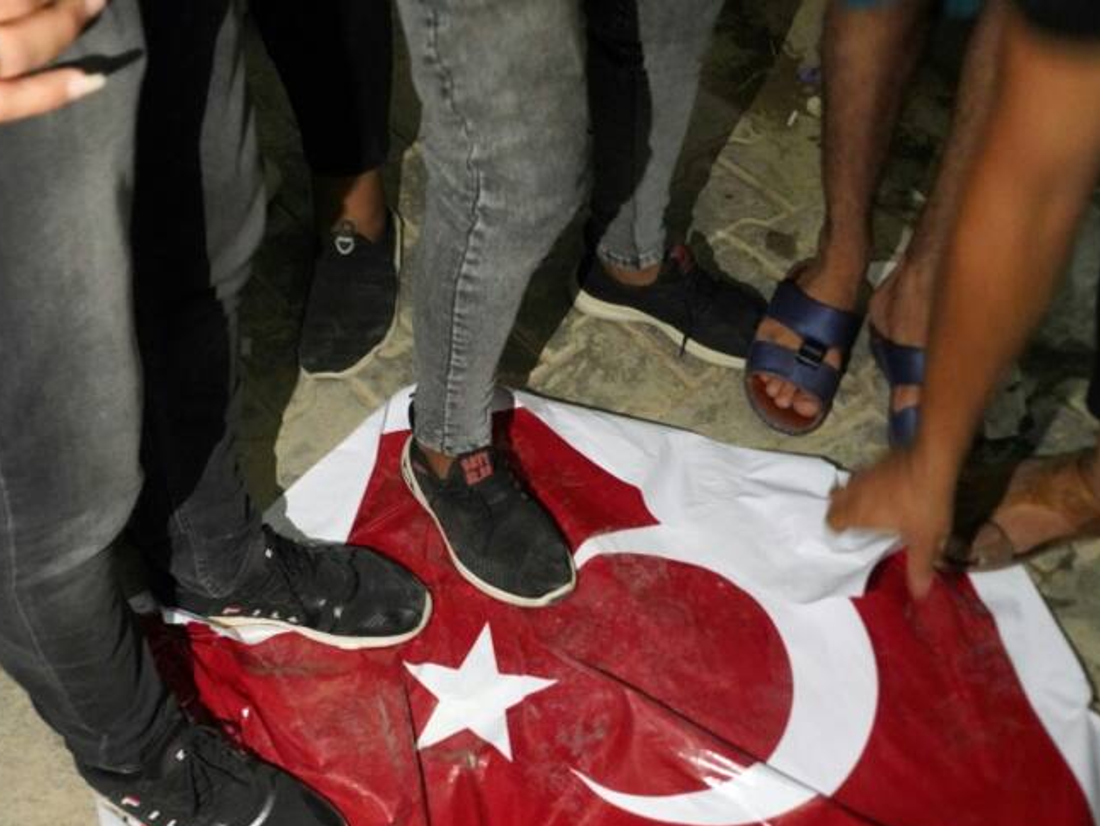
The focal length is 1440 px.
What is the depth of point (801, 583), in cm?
150.1
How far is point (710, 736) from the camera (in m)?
1.406
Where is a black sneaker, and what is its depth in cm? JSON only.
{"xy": [230, 813], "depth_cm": 131.8}
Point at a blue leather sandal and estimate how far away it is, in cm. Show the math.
Position in the image: (799, 360)
Opposite edges: (777, 430), (818, 302)
Size in the image = sqrt((818 - 777)^2 + (430 - 302)^2) = 134 px
Physical size ≈ 15.6 cm
Depth = focal length * physical size / size in the image = 1440 * 15.6 / 134 = 167.6 cm
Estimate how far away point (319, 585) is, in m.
1.435
